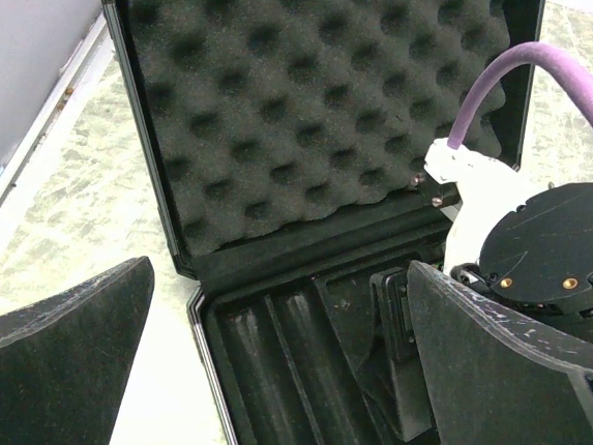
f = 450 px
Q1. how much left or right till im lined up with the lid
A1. Something like 8 mm right.

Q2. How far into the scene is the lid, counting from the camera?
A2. Maybe 314 mm.

